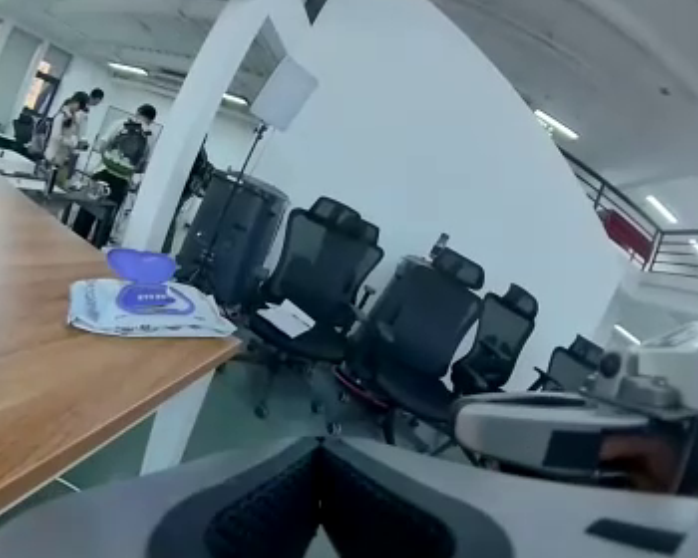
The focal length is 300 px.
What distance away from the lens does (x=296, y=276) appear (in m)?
1.818

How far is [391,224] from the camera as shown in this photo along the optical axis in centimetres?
260.5

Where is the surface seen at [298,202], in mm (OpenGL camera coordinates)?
(-447, 690, -2618)

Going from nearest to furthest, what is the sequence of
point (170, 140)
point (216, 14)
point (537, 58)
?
point (170, 140) → point (216, 14) → point (537, 58)

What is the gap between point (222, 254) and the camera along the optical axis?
209.6 cm

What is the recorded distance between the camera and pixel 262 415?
4.608ft

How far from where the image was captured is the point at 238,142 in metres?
4.873

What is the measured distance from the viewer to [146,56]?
3.561 meters

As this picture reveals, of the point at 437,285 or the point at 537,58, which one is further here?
the point at 537,58

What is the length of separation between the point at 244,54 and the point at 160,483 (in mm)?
2786

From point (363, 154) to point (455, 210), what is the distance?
0.946 metres

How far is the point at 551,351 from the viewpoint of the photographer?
2.676 meters

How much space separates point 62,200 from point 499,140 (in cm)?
337.4

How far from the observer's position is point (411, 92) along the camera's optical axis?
2.539 m

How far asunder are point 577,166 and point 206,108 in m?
5.238

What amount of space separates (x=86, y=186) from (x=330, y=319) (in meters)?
1.861

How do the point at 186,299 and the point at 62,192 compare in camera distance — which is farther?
the point at 62,192

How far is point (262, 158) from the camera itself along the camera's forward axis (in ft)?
8.620

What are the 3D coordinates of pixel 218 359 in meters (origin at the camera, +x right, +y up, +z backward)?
(-0.184, -0.116, -0.395)

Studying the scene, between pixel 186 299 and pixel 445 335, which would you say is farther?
pixel 445 335

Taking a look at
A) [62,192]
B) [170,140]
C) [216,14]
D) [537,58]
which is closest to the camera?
[62,192]

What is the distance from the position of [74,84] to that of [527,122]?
22.375 feet

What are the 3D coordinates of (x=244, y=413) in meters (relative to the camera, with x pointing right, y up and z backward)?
(-0.521, -0.686, -1.385)
